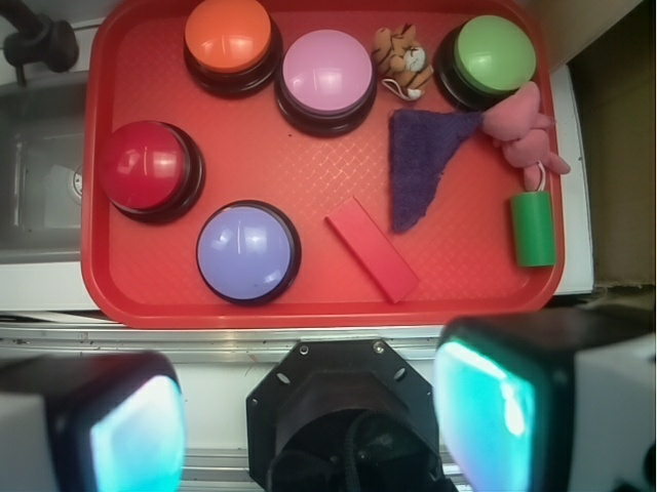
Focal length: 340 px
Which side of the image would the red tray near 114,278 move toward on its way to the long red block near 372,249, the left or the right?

right

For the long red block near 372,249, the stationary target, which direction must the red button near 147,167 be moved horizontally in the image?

right

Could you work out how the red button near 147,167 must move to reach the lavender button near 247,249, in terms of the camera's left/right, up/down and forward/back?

right by 3.0 inches; down by 2.4 inches; back by 0.1 inches

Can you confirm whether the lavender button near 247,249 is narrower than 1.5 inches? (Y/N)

N

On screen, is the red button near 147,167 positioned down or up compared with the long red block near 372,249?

up

